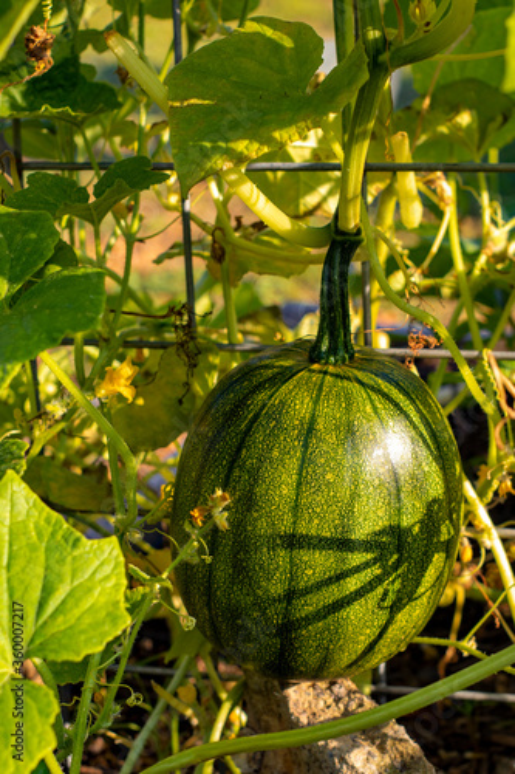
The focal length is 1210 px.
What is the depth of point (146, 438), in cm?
101.3
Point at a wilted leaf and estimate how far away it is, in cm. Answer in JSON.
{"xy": [167, 401], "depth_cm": 102.1}
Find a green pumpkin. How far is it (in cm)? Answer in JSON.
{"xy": [320, 502], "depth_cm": 84.5}
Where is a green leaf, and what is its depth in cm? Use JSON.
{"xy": [252, 95], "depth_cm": 80.2}
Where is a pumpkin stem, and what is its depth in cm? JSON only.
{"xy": [336, 301], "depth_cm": 89.7}
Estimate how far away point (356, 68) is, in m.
0.78
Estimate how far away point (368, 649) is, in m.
0.88
